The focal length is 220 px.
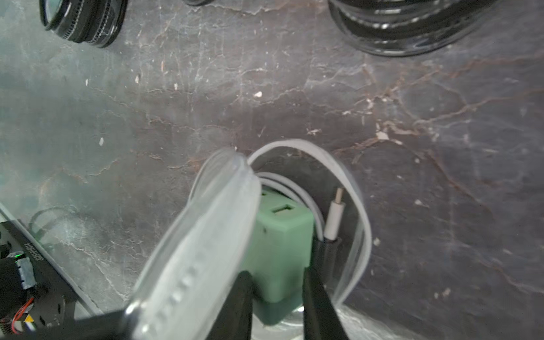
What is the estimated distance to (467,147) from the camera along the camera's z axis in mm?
90

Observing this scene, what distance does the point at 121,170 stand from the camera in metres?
0.20

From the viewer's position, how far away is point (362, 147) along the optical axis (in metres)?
0.11

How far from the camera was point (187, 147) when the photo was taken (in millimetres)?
162

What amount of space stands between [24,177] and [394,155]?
1.434ft

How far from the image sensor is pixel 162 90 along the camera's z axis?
0.559 ft

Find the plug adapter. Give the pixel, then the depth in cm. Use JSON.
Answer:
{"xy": [280, 241], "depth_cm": 8.9}

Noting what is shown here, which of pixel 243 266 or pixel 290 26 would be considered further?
pixel 290 26

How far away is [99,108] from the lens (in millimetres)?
211

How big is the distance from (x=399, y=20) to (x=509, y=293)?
106 millimetres

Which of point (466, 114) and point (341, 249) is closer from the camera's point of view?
point (466, 114)

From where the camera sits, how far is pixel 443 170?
0.310 feet

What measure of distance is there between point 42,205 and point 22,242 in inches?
2.57

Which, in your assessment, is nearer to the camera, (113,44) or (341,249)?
(341,249)

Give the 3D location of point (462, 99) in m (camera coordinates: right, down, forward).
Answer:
(0.079, -0.027, 0.090)

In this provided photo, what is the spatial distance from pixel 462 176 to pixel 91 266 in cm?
31.2

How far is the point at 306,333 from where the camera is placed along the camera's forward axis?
8.3 cm

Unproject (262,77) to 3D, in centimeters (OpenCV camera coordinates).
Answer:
(-0.6, -5.2, 13.1)
